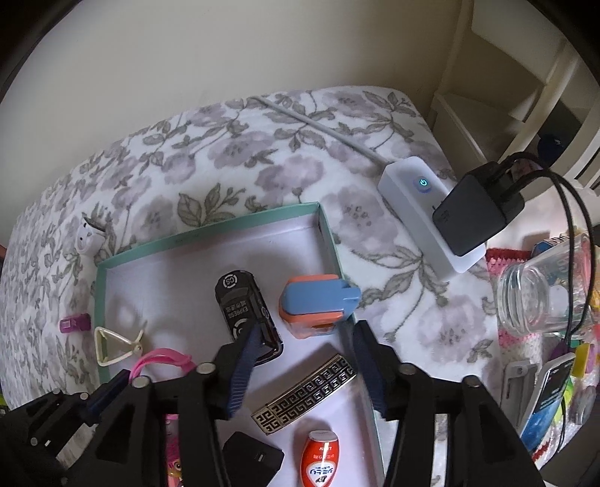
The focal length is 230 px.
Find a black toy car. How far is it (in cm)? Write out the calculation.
Position in the image: (243, 311)
Edge pixels: (227, 326), (267, 309)
Span in the image = sqrt((267 - 227)^2 + (326 - 309)^2) = 43 px
Physical span: about 3.0 cm
Distance = focal length * physical span / span in the image = 230 * 3.0 / 43 = 16.0 cm
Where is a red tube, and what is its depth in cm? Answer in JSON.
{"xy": [318, 460], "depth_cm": 11.6}
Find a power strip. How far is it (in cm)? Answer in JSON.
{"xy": [423, 210], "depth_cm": 16.9}
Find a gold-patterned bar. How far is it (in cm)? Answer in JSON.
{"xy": [307, 389], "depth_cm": 14.0}
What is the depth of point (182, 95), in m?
0.259
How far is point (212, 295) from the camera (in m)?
0.180
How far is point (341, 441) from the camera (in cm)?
13.7
